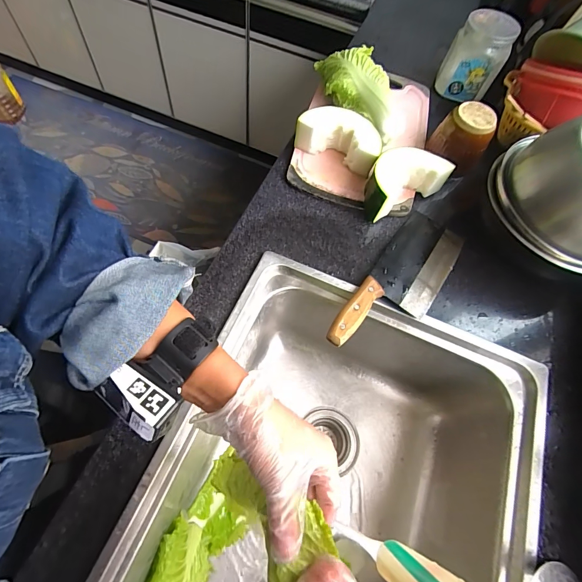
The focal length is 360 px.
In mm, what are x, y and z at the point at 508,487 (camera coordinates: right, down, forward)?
(274, 248, 476)

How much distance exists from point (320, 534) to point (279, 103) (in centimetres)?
139.2

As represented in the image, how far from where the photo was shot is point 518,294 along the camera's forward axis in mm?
575

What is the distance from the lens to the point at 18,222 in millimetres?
224

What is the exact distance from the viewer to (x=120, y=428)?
437mm

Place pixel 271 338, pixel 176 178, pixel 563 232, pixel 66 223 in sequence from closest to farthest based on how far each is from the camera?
1. pixel 66 223
2. pixel 563 232
3. pixel 271 338
4. pixel 176 178

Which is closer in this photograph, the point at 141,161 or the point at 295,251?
the point at 295,251

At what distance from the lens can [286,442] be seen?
0.870 feet

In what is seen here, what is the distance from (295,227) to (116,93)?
155.1 cm

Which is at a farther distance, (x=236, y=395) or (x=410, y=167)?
(x=410, y=167)

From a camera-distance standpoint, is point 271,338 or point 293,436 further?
point 271,338

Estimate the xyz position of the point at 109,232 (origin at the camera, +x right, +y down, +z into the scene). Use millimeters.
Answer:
(-158, -51, 298)

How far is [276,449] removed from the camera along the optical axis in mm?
260

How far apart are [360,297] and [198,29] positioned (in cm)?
122.4

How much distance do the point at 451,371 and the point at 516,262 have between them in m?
0.205

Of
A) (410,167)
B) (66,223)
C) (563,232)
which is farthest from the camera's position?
(410,167)

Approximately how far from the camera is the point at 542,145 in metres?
0.528

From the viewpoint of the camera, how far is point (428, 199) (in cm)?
66.9

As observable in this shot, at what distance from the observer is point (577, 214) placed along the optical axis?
50.9cm

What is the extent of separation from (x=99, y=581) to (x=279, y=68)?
1365 mm

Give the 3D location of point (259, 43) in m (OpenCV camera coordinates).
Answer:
(-0.108, -0.834, 1.159)

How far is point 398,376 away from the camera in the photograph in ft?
2.237

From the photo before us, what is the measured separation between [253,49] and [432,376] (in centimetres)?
119.0
